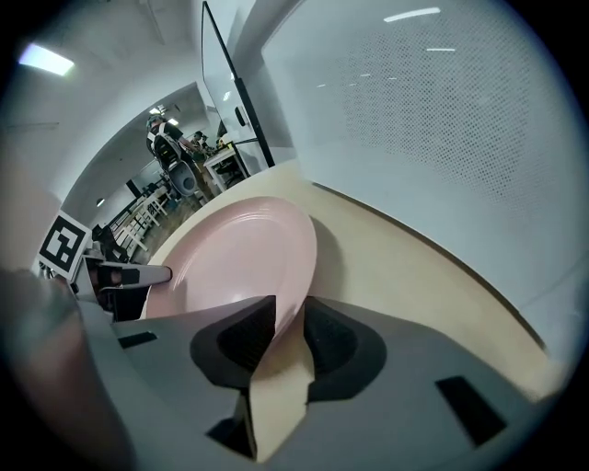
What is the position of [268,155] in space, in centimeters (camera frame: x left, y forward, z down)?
(12.6, 68.3, -40.3)

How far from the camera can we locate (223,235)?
21.1cm

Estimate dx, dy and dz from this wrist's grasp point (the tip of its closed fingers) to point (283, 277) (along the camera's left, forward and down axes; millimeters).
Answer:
(2, 36, -3)

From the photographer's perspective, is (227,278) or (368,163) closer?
(368,163)

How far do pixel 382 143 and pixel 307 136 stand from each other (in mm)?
115

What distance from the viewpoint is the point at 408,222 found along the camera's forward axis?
0.386 ft

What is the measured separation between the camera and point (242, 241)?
194 mm

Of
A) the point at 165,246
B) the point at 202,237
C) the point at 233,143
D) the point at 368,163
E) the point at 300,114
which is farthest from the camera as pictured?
the point at 233,143

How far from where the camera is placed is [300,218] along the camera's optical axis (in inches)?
6.25

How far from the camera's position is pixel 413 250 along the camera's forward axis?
120mm

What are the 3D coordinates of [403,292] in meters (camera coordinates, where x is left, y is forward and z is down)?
(-0.100, 0.099, 0.055)

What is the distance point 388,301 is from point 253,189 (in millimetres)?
369

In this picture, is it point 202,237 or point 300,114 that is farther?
point 202,237

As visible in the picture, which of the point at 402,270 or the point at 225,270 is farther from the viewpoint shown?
the point at 225,270

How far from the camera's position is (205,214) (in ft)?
1.15

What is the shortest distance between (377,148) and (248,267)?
18.9 cm

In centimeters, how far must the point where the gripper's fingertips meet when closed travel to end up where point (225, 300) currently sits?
9.1

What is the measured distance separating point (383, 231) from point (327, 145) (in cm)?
12.8

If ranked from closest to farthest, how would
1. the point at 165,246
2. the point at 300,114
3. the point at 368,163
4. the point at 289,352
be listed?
the point at 289,352 → the point at 368,163 → the point at 300,114 → the point at 165,246

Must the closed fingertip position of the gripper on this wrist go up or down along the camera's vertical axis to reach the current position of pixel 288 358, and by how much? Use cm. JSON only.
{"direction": "down", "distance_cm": 5.5}

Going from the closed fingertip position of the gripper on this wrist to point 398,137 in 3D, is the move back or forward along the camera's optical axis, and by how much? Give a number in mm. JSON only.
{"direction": "back", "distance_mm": 25}

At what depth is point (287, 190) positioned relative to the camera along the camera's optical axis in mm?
292

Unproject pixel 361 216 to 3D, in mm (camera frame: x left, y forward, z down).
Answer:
(-94, 177, -19)

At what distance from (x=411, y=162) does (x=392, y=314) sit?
4.94 inches

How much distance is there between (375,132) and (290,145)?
1083 mm

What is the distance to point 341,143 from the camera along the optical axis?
13.8cm

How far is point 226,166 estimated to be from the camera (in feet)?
8.41
